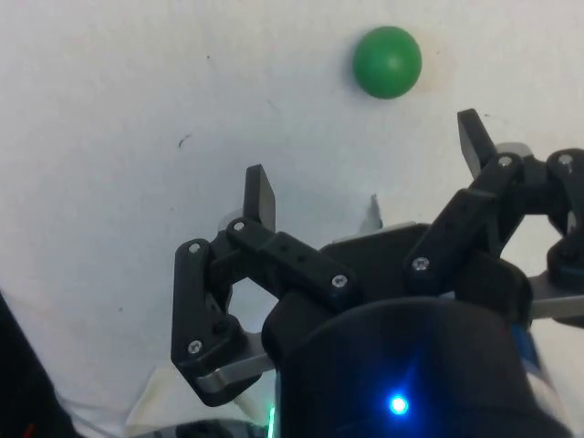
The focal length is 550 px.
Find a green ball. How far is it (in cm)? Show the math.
Position in the image: (388, 55)
Endpoints: (353, 62), (421, 62)
Span in pixels = 421 − 353 = 68 px
True span ≈ 4.2 cm
Distance = focal length × true span / span in pixels = 550 × 4.2 / 68 = 34.0 cm
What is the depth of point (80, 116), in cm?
42.9
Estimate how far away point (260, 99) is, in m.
0.404
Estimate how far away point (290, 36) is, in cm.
37.4
